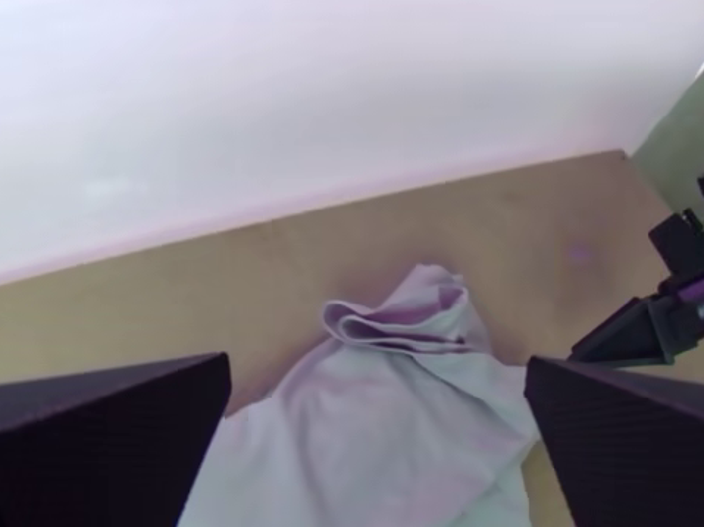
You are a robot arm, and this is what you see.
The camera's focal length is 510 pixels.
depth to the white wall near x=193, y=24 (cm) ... 29.4
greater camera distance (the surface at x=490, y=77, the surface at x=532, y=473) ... surface at x=490, y=77
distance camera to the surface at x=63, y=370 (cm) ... 34.9
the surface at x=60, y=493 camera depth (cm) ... 5.2
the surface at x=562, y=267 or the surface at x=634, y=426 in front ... surface at x=634, y=426
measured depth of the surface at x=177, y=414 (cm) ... 8.3
